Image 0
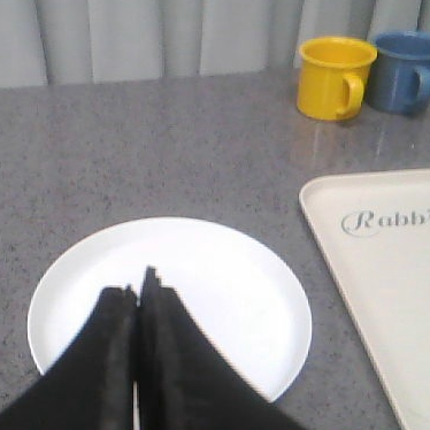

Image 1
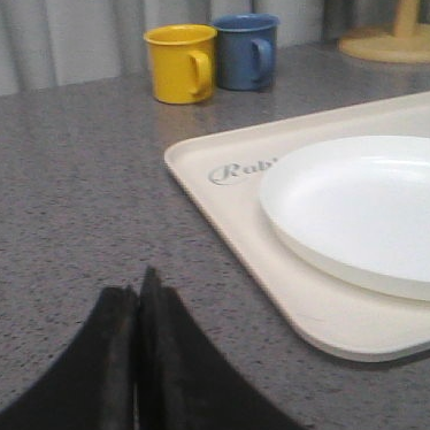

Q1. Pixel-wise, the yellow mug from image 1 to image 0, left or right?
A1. Right.

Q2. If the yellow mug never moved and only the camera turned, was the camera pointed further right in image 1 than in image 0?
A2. Yes.

